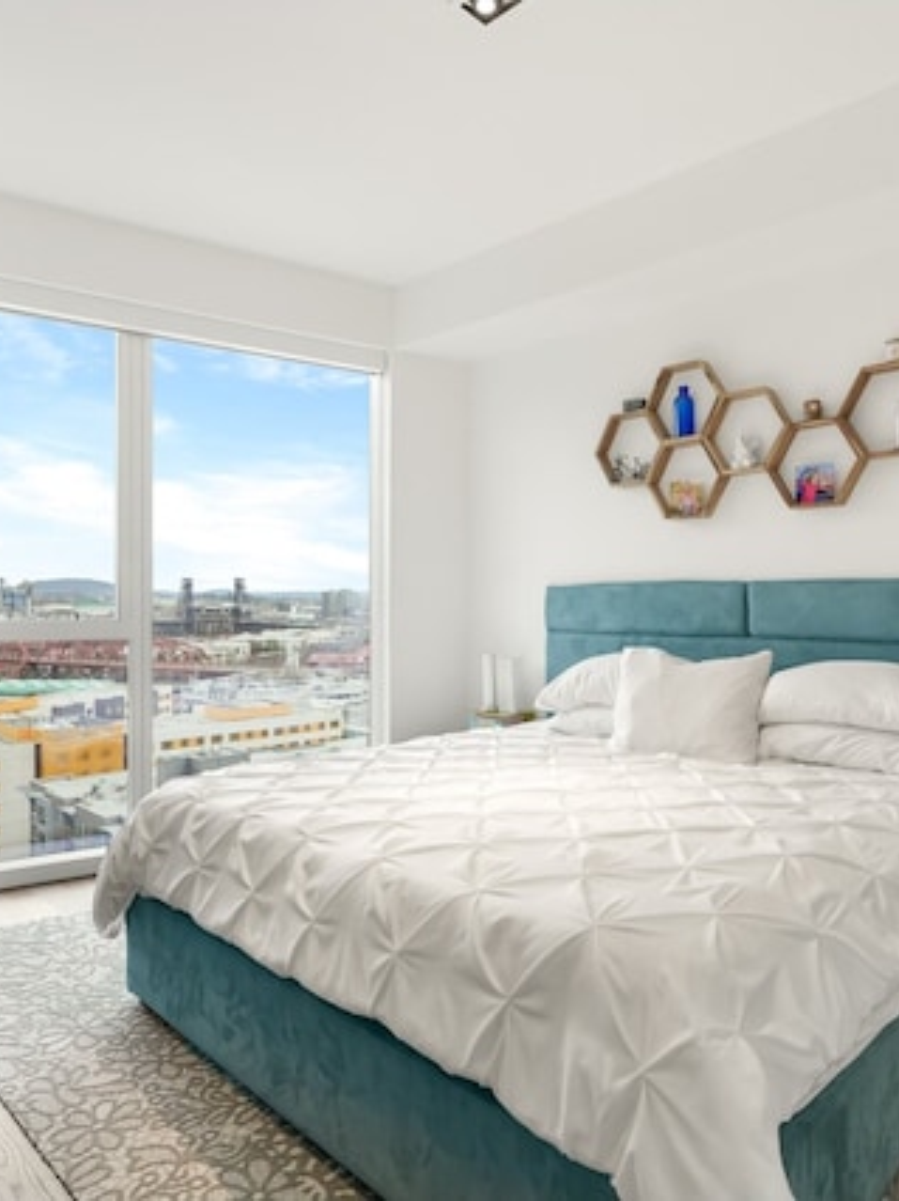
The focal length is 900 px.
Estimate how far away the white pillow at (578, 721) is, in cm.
363.5
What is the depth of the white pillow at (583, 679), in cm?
379.5
